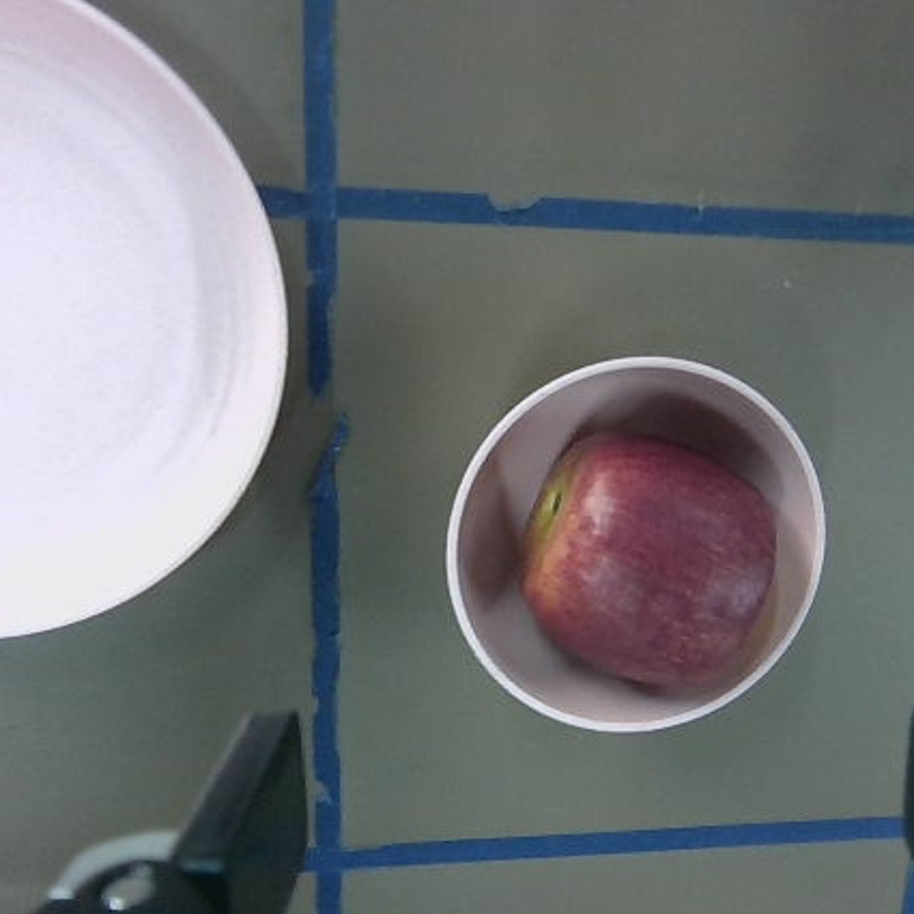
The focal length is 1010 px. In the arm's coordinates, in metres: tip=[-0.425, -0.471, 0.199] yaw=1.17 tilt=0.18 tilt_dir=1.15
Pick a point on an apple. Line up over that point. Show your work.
Apple: pixel (650, 560)
Spot straight below the gripper: (484, 509)
Gap right in the image ≈ 0.044 m
Gap up in the image ≈ -0.010 m
Image right, in the arm's axes = (cos(yaw), sin(yaw)) = (cos(1.17), sin(1.17)) = (0.390, 0.921)
Image up, in the arm's axes = (-sin(yaw), cos(yaw)) = (-0.921, 0.390)
Move = gap right × image right + gap up × image up = 0.044 × (0.390, 0.921) + (-0.010) × (-0.921, 0.390) = (0.026, 0.037) m
Target = tip + move = (-0.425, -0.471) + (0.026, 0.037) = (-0.399, -0.434) m
Length of the move = √(0.026² + 0.037²) = 0.045 m
Already lined up (within 0.02 m)? 0.045 ≥ 0.02, so no
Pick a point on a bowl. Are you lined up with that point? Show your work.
Bowl: pixel (469, 605)
Spot straight below the gripper: (484, 509)
Gap right in the image ≈ -0.007 m
Gap up in the image ≈ -0.027 m
Image right, in the arm's axes = (cos(yaw), sin(yaw)) = (cos(1.17), sin(1.17)) = (0.390, 0.921)
Image up, in the arm's axes = (-sin(yaw), cos(yaw)) = (-0.921, 0.390)
Move = gap right × image right + gap up × image up = -0.007 × (0.390, 0.921) + (-0.027) × (-0.921, 0.390) = (0.022, -0.017) m
Target = tip + move = (-0.425, -0.471) + (0.022, -0.017) = (-0.403, -0.488) m
Length of the move = √(0.022² + (-0.017)²) = 0.028 m
Lined up (within 0.02 m)? 0.028 ≥ 0.02, so no
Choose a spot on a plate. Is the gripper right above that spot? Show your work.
Plate: pixel (18, 306)
Spot straight below the gripper: (484, 509)
Gap right in the image ≈ -0.142 m
Gap up in the image ≈ 0.066 m
Image right, in the arm's axes = (cos(yaw), sin(yaw)) = (cos(1.17), sin(1.17)) = (0.390, 0.921)
Image up, in the arm's axes = (-sin(yaw), cos(yaw)) = (-0.921, 0.390)
Move = gap right × image right + gap up × image up = -0.142 × (0.390, 0.921) + 0.066 × (-0.921, 0.390) = (-0.116, -0.105) m
Target = tip + move = (-0.425, -0.471) + (-0.116, -0.105) = (-0.541, -0.576) m
Length of the move = √((-0.116)² + (-0.105)²) = 0.156 m
Lined up (within 0.02 m)? 0.156 ≥ 0.02, so no
